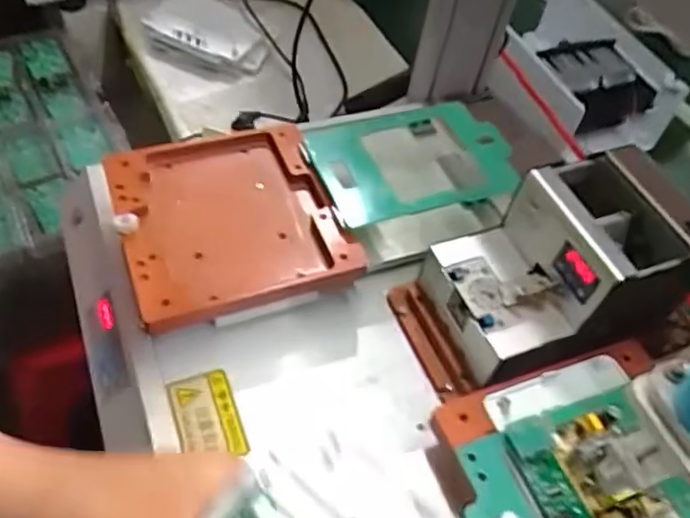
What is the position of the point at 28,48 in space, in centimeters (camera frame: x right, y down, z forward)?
(-53.0, -35.1, 104.8)

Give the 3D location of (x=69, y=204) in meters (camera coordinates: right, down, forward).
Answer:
(-0.293, -0.058, 0.667)

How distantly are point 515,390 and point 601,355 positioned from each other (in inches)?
3.36

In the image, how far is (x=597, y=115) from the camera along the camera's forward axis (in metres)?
0.939

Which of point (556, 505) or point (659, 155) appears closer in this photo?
point (556, 505)

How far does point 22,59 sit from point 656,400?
1.083 meters

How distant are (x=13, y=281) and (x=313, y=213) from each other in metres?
0.484

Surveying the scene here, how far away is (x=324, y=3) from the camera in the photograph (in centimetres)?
91.5

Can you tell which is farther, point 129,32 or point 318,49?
point 129,32

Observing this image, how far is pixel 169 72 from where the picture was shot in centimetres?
101.5

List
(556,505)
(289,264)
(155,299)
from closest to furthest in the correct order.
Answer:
1. (556,505)
2. (155,299)
3. (289,264)

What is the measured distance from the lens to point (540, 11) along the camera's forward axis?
1.105 m

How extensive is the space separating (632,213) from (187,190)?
0.399m

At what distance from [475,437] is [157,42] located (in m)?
0.816

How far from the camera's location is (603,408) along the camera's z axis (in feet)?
1.563

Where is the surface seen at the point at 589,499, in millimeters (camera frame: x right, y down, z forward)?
(170, 168, 443)

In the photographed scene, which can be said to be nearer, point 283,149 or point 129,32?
point 283,149

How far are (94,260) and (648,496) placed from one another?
0.522m

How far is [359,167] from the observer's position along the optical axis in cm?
59.9

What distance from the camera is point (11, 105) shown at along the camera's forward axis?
1049mm

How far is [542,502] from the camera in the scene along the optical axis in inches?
17.31

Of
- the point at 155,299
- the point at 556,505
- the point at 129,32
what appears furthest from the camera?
the point at 129,32

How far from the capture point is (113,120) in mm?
1025
